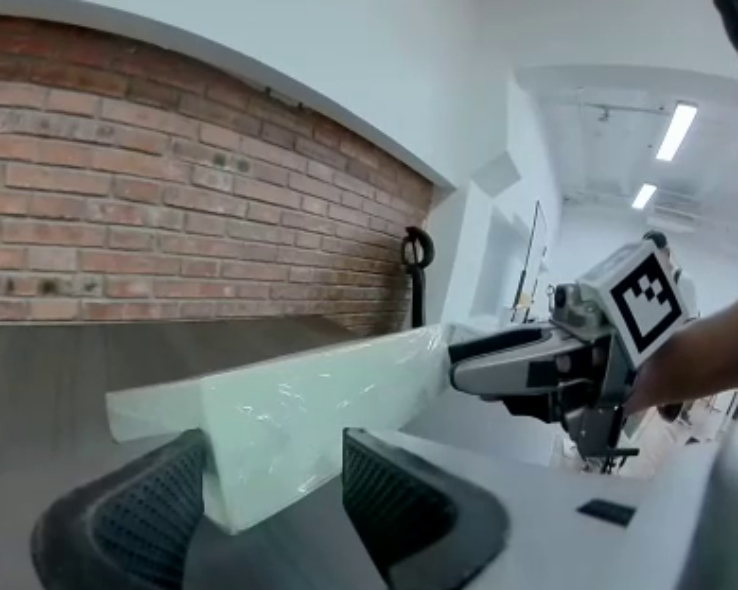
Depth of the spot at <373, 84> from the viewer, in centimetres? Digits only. 81.2
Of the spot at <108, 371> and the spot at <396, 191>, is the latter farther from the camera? Yes.
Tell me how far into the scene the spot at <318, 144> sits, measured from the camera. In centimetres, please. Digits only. 87.4
